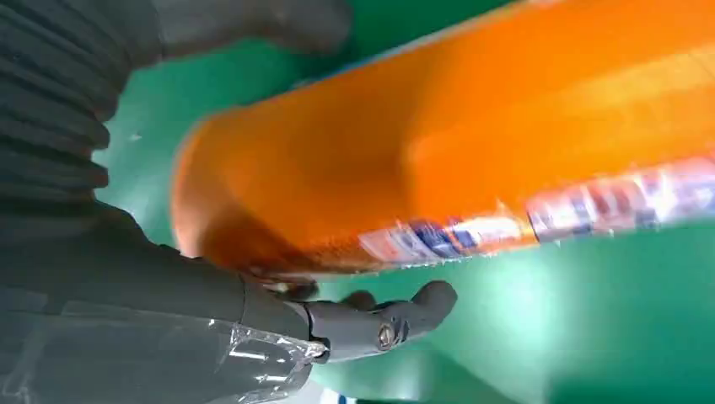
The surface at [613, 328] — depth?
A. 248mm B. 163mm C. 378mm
A
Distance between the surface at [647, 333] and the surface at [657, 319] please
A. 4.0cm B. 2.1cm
B
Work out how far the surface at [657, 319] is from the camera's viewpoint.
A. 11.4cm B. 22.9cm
B
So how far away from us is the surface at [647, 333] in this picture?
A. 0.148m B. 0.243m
B
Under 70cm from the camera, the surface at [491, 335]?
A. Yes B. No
A
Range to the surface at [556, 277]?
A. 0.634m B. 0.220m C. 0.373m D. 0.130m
B
